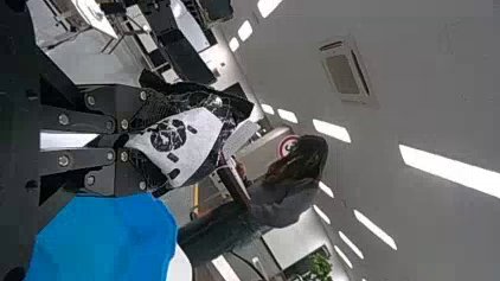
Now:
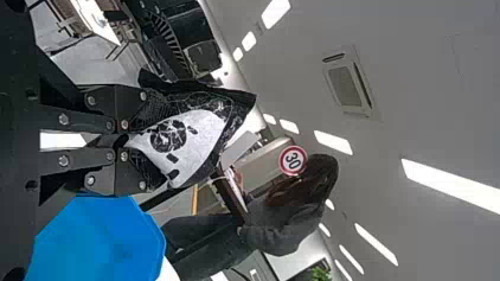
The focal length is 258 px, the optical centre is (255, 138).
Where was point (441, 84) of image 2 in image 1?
[438, 70]
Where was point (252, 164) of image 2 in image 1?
[252, 154]
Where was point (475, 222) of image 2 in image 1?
[471, 204]
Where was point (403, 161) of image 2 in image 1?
[401, 147]
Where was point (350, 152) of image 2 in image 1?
[348, 140]
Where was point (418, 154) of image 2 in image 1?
[416, 140]
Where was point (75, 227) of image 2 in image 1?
[93, 212]
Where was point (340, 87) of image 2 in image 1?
[338, 75]
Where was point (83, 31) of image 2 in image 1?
[80, 25]
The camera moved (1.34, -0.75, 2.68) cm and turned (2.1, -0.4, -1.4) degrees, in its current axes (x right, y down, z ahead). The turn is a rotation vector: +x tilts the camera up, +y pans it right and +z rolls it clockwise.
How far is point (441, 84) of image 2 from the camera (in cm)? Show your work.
In image 1: (438, 70)
Lens distortion: small
With the camera's turn undone = (438, 70) rotated by (-2.1, 0.4, 1.4) degrees = (441, 84)
Parallax in x = 441 - 441 = 0 px, too small to triangulate
Depth: about 208.5 cm
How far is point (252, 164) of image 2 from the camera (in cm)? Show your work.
In image 1: (252, 154)
Lens distortion: small
With the camera's turn undone = (252, 154) rotated by (-2.1, 0.4, 1.4) degrees = (253, 163)
Parallax in x = 253 - 252 = 1 px, too small to triangulate
Depth: about 715.2 cm
